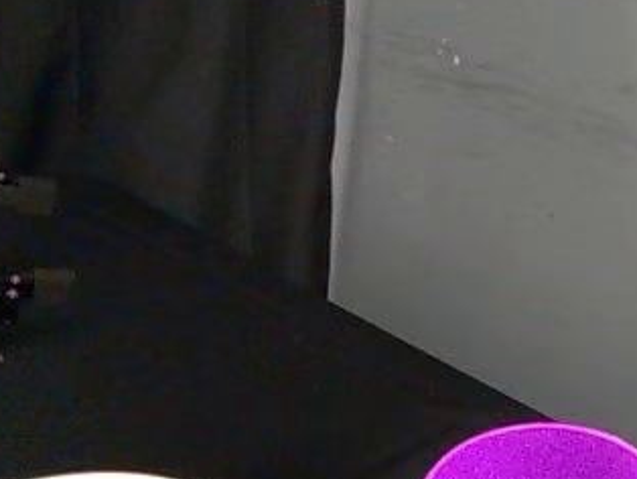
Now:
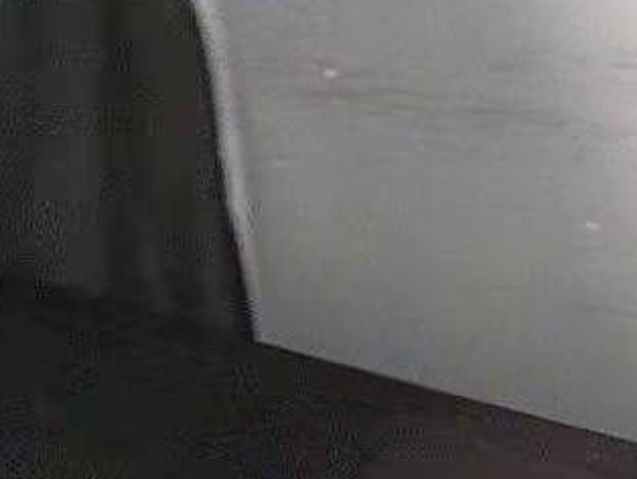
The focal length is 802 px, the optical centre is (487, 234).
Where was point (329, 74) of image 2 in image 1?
[454, 60]
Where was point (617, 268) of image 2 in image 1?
out of view
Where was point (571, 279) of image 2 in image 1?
out of view
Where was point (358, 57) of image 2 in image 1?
[487, 51]
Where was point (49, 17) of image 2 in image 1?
out of view
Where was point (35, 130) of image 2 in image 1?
[170, 57]
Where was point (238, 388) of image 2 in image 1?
[312, 345]
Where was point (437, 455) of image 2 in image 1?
hidden
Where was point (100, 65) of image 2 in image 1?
[242, 9]
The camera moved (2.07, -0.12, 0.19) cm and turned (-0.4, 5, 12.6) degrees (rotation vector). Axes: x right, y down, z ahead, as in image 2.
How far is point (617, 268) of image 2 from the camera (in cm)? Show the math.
Match in image 1: out of view, so can't triangulate
Depth ≈ 79.0 cm
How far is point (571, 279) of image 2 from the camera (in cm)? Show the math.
Match in image 1: out of view, so can't triangulate
Depth ≈ 81.9 cm
